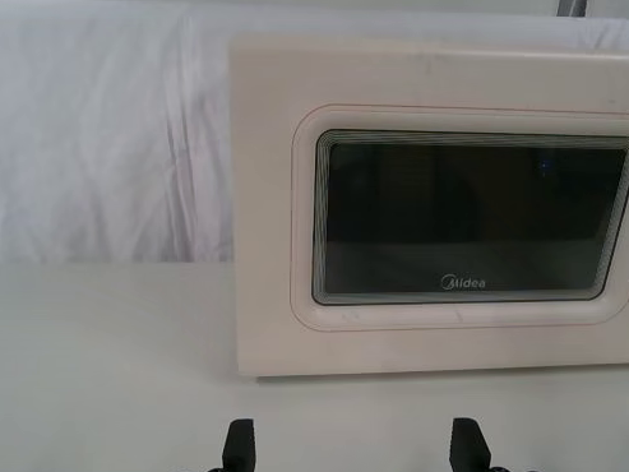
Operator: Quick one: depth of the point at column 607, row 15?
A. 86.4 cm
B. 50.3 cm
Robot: A
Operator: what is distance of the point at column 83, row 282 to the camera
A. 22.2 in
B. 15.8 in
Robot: A
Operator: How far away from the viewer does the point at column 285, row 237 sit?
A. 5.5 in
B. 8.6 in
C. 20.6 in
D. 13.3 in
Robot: D
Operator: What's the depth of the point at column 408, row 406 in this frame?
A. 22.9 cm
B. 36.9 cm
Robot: B
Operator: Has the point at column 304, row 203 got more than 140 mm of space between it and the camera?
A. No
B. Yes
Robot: B
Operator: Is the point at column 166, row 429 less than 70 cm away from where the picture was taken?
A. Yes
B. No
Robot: A
